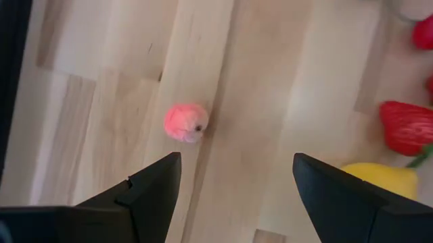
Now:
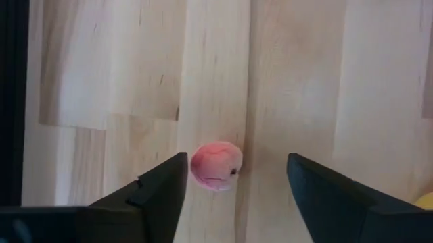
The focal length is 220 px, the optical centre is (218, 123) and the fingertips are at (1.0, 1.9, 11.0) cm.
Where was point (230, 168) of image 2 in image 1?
[196, 123]
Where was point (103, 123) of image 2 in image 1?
[95, 75]
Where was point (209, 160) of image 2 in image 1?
[179, 116]
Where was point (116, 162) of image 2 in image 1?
[102, 110]
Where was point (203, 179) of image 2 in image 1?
[173, 130]
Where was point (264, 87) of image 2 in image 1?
[236, 65]
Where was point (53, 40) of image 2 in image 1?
out of view
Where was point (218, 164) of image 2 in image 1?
[187, 119]
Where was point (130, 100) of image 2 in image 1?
[122, 59]
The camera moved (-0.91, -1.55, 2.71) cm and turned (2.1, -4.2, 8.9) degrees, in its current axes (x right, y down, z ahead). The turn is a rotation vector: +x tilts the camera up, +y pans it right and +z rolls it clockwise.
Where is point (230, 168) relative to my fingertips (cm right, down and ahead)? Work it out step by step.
Match in image 1: (196, 123)
Lens distortion: small
Corrected for the turn = (196, 123) rotated by (-2.1, 4.2, -8.9) degrees = (213, 133)
Disparity in y = 133 - 168 = -35 px
Pixels from centre = 133 - 123 = 10 px
Depth = (focal length * move down - pixels from centre * move ahead) / disparity = (220 * (-1.55) - 10 * 2.71) / (-35) = (-341 - 27.1) / (-35) = -368.1 / (-35) = 10.5 cm
Right of the camera = (x - centre x) * depth / focal length = (230 - 218) * 10.5 / 220 = 0.6 cm
Down from the camera = (y - centre y) * depth / focal length = (168 - 123) * 10.5 / 220 = 2.1 cm
From the fingertips = (right, down, depth) - fingertips = (0.6, 2.1, 10.5) - (1.0, 1.9, 11.0) = (-0.4, 0.2, -0.5) cm
Between the fingers? yes
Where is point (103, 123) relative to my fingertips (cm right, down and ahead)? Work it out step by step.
Match in image 1: (95, 75)
Lens distortion: small
Corrected for the turn = (95, 75) rotated by (-2.1, 4.2, -8.9) degrees = (111, 102)
Disparity in y = 102 - 123 = -21 px
Pixels from centre = 102 - 123 = -21 px
Depth = (focal length * move down - pixels from centre * move ahead) / disparity = (220 * (-1.55) - (-21) * 2.71) / (-21) = (-341 - (-56.91)) / (-21) = -284.09 / (-21) = 13.5 cm
Right of the camera = (x - centre x) * depth / focal length = (103 - 218) * 13.5 / 220 = -7.1 cm
Down from the camera = (y - centre y) * depth / focal length = (123 - 123) * 13.5 / 220 = 0.0 cm
From the fingertips = (right, down, depth) - fingertips = (-7.1, 0.0, 13.5) - (1.0, 1.9, 11.0) = (-8.1, -1.9, 2.5) cm
Between the fingers? no
